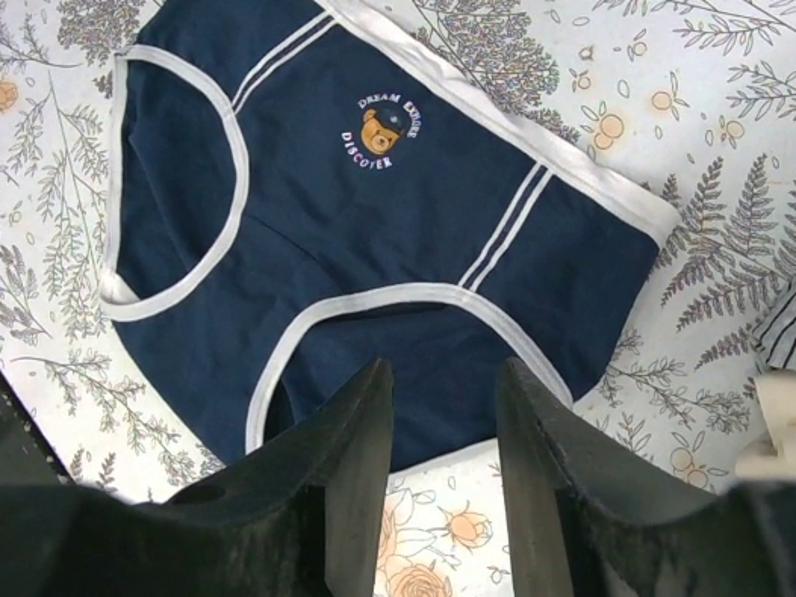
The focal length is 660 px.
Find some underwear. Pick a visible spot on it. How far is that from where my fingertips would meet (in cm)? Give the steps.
Where the fingertips would meet: at (443, 372), depth: about 14.9 cm
Underwear: at (357, 219), depth: about 31.5 cm
Forward = object depth - fingertip depth = 31.5 - 14.9 = 16.6 cm
Right of the fingertips: about -4.2 cm
Down from the fingertips: about -5.3 cm
Total distance = sqrt(forward^2 + right^2 + down^2) = sqrt(16.6^2 + (-4.2)^2 + (-5.3)^2) = 17.9 cm
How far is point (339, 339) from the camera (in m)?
0.310
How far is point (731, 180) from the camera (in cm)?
28.3
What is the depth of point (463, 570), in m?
0.297
